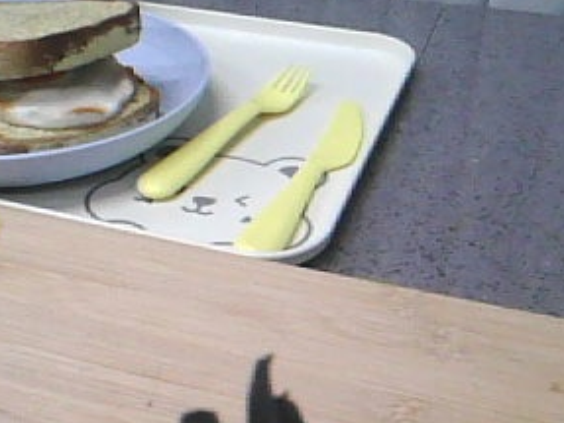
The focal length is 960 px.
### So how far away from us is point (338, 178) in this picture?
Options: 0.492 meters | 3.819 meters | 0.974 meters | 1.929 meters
0.492 meters

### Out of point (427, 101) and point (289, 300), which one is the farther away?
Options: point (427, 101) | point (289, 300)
point (427, 101)

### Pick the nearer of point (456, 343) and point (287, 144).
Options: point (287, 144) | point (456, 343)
point (456, 343)

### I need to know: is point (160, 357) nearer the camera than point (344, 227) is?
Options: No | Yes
Yes

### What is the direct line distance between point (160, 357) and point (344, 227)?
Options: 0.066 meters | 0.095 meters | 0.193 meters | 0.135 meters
0.135 meters

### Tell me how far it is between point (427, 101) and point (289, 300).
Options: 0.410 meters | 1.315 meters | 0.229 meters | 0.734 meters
0.229 meters

